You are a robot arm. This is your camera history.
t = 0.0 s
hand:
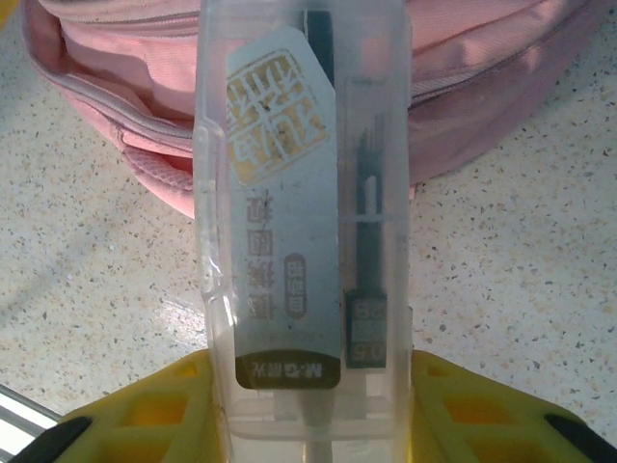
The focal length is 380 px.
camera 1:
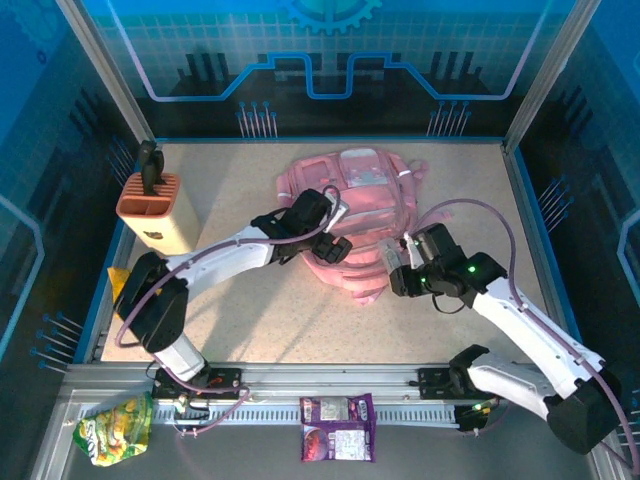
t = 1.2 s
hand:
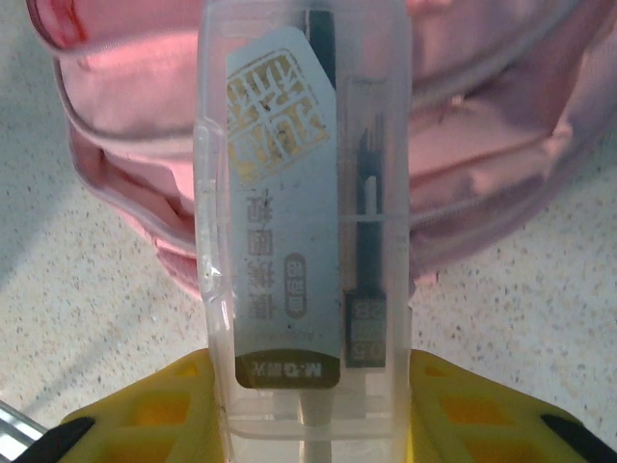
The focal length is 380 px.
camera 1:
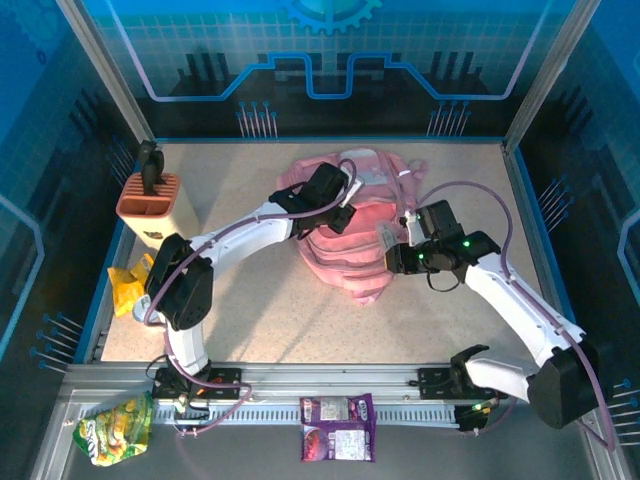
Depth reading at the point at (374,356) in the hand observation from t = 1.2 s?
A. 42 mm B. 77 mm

B

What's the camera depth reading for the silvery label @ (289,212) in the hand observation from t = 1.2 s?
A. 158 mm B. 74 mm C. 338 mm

B

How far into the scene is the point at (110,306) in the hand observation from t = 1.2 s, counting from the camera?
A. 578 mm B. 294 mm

B

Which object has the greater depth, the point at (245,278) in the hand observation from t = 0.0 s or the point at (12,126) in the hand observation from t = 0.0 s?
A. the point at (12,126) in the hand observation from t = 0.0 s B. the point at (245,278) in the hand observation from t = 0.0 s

A

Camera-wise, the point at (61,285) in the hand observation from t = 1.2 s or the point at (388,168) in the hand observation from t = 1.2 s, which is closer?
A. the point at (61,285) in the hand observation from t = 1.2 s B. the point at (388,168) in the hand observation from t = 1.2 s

B

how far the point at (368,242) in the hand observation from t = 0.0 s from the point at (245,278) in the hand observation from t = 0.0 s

26 mm

